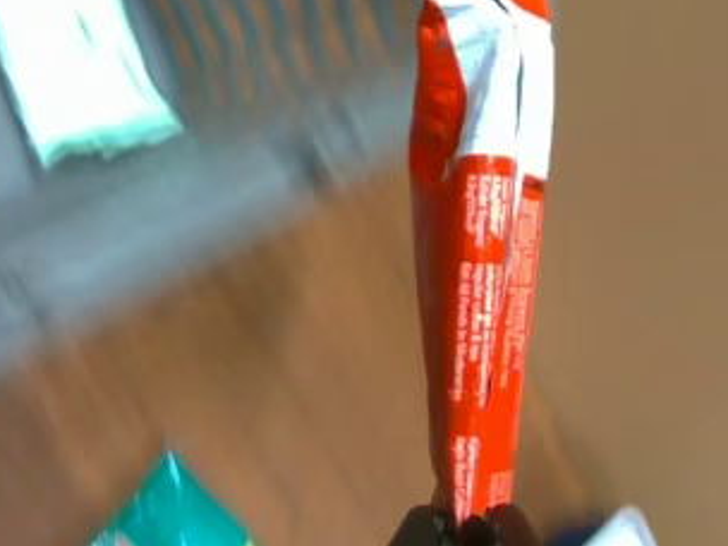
Operator: Which of the spot at x=460, y=336 and the spot at x=604, y=173 is at the greater distance from the camera?
Robot: The spot at x=604, y=173.
Operator: Less than 230 mm between the lens and the spot at x=250, y=85? (Y/N)
Robot: N.
Operator: In three-dimensional space, how far apart are the spot at x=240, y=489 and the spot at x=460, y=336? Measure in mm.
Robot: Approximately 452 mm.
Operator: Say how far the spot at x=640, y=463 is from the spot at x=604, y=173. Measure in mm.
Robot: Approximately 291 mm.
Operator: Which has the larger distance to the camera, the spot at x=640, y=463 or the spot at x=240, y=489?
Robot: The spot at x=640, y=463.
Operator: How far away from the viewer does the spot at x=101, y=255 sit? Measure in mm.
Robot: Approximately 436 mm.
Operator: So how far away from us is the spot at x=183, y=281 in this picture? Measure in mm.
Robot: Approximately 512 mm.
Operator: How much is the distance from the spot at x=183, y=281 to the spot at x=250, y=85? Measure in mm.
Robot: Approximately 131 mm.
